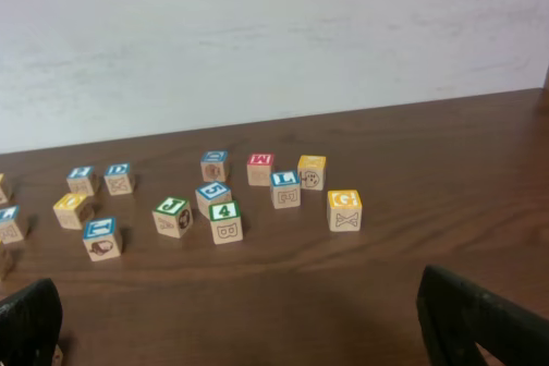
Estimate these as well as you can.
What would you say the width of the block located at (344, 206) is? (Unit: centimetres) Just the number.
3.2
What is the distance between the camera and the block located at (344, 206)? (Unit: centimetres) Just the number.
34.4
